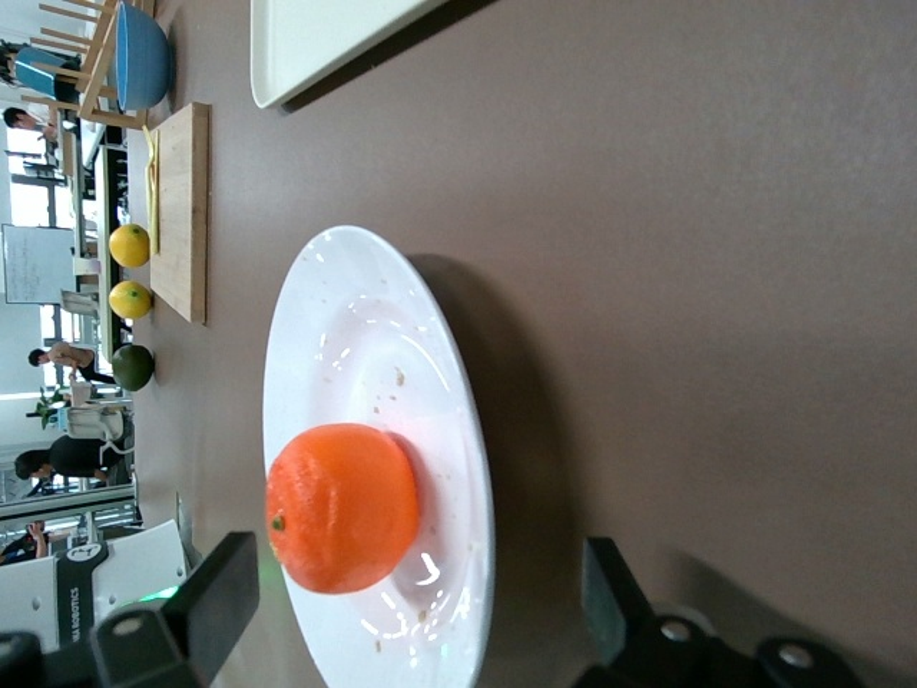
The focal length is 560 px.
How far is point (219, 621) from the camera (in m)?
0.126
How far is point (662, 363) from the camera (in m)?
0.160
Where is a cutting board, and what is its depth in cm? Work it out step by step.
Pixel: (179, 264)
Edge pixels: (177, 311), (183, 107)
Size in pixels = sqrt((183 - 177)^2 + (311 - 107)^2) = 204 px
Real size ≈ 24.0 cm
Distance from the camera = focal length * real size / size in pixels = 560 * 24.0 / 204 = 65.9 cm
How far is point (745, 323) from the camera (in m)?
0.141
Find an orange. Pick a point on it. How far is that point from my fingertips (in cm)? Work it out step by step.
Where the fingertips would meet: at (425, 548), depth ≈ 16.4 cm
Orange: at (341, 490), depth ≈ 22.7 cm
Ahead = object depth - fingertip depth = 22.7 - 16.4 = 6.3 cm
Right of the fingertips ≈ -3.8 cm
Down from the fingertips ≈ 0.0 cm
Straight-line distance = sqrt(ahead^2 + right^2 + down^2) = sqrt(6.3^2 + (-3.8)^2 + 0.0^2) = 7.4 cm
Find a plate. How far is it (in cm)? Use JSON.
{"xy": [361, 347], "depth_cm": 29.4}
